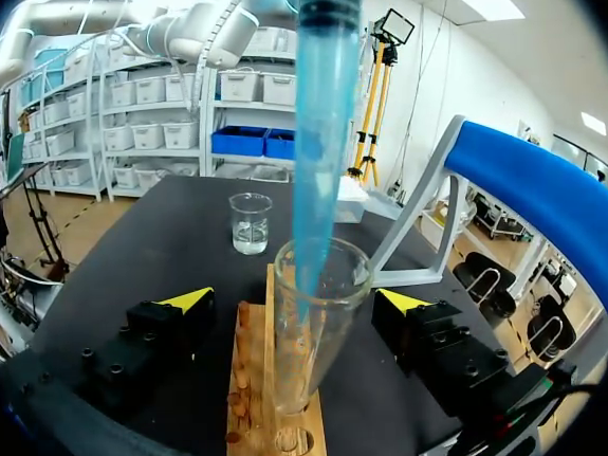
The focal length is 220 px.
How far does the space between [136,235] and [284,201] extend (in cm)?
34.3

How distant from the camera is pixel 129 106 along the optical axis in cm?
125.7

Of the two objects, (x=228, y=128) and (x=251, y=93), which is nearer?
(x=251, y=93)

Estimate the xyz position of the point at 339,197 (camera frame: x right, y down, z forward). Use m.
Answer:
(0.074, -0.063, 0.452)

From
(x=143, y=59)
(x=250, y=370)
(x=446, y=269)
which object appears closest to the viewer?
(x=250, y=370)

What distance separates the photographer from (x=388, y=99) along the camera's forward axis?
196.5 cm

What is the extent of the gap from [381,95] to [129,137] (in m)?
2.328

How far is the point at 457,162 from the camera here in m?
0.207

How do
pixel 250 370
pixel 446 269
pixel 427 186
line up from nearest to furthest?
pixel 250 370
pixel 427 186
pixel 446 269

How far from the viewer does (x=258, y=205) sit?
0.352 m

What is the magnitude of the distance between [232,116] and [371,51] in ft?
4.782

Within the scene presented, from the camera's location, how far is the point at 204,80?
129.0cm

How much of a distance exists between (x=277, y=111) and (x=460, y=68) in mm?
2429

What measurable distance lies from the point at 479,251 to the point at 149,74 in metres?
3.972

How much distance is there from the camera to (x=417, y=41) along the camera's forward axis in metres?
1.582

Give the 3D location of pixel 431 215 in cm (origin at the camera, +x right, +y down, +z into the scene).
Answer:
(129.6, -11.0, 199.3)

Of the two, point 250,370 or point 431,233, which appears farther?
point 431,233

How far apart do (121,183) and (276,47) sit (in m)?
1.976

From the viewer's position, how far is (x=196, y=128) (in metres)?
1.606

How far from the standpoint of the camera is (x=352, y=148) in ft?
5.579

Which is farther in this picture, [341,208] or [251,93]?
[251,93]

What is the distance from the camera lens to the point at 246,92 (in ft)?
4.436

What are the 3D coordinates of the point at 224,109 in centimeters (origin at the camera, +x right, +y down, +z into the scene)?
(-75.6, -112.6, 182.1)
